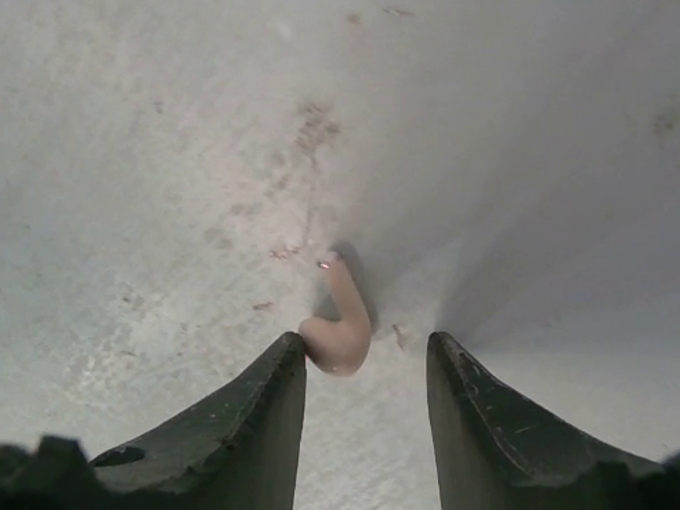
<question>How far into the scene is the surface at 487,28, counting from the camera? Measure in centimetres. Use a full sentence.</question>
<answer>The camera sees the surface at 487,28 at a depth of 11.4 centimeters.</answer>
<question>How much larger is the depth of the surface at 173,152 than that of the surface at 488,507? Measure in centimetres. Use a full sentence.</question>
<answer>Subtracting the depth of the surface at 488,507 from that of the surface at 173,152 gives 7.6 centimeters.</answer>
<question>Where along the depth axis is the surface at 412,506, counting from the camera? Measure in centimetres. Use a full sentence.</question>
<answer>The distance between the lens and the surface at 412,506 is 17.9 centimeters.</answer>
<question>Any idea how far the surface at 412,506 is from the surface at 550,259? Measure in centimetres. Use a full sentence.</question>
<answer>A string stretched from the surface at 412,506 to the surface at 550,259 would measure 9.3 centimeters.</answer>
<question>Is the surface at 550,259 at less than 30 centimeters from the camera? Return a boolean.</question>
<answer>true</answer>
